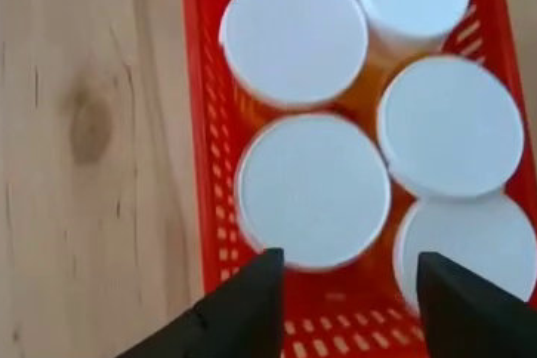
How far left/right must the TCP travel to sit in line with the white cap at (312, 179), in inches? Left by 0.4in.
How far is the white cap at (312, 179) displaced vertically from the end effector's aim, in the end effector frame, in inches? Up by 0.5in.
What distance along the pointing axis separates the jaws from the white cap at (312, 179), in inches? Roughly 1.4in.
